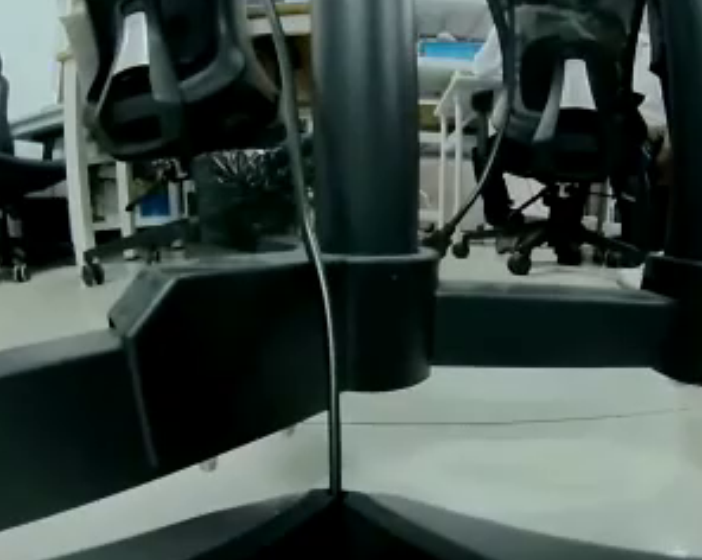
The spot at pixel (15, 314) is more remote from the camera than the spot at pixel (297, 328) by 454 mm.
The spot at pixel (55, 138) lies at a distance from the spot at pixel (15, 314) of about 1323 mm.
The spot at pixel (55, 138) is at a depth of 1389 mm.
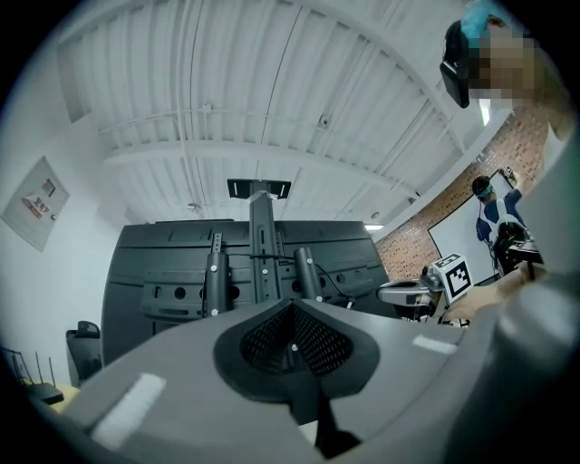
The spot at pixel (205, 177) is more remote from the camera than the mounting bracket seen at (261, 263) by 1216 mm.
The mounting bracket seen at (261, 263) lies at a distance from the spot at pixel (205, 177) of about 1793 mm.
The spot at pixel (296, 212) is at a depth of 2610 mm.
